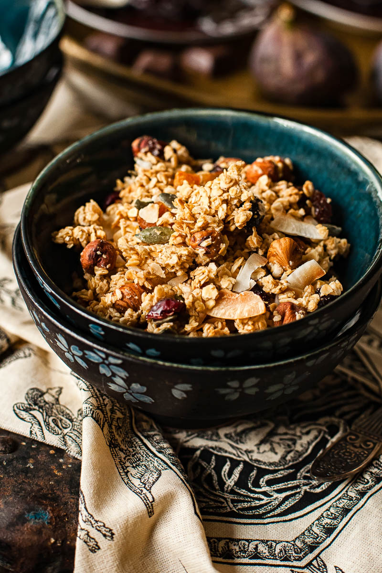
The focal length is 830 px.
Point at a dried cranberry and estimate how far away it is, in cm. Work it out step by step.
Location: (165, 309)
Edges: (147, 315), (184, 303)
Size in the image = √((184 - 147)² + (315 - 303)²) = 39 px
True size ≈ 1.4 cm
Distance = focal length · true size / size in the image = 830 · 1.4 / 39 = 29.8 cm
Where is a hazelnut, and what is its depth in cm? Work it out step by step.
Location: (269, 169)
Edges: (247, 170), (290, 168)
Size in the image = √((290 - 247)² + (170 - 168)²) = 43 px
True size ≈ 1.8 cm
Distance = focal length · true size / size in the image = 830 · 1.8 / 43 = 34.7 cm
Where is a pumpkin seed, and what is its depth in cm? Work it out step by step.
Location: (155, 235)
Edges: (135, 236), (172, 234)
Size in the image = √((172 - 135)² + (236 - 234)²) = 37 px
True size ≈ 1.4 cm
Distance = focal length · true size / size in the image = 830 · 1.4 / 37 = 31.4 cm
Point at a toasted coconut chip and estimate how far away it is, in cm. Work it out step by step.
Location: (237, 305)
Edges: (206, 311), (264, 304)
Size in the image = √((264 - 206)² + (311 - 304)²) = 58 px
True size ≈ 2.1 cm
Distance = focal length · true size / size in the image = 830 · 2.1 / 58 = 30.1 cm
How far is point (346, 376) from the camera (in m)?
0.363
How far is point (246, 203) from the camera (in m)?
0.306
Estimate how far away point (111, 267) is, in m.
0.321
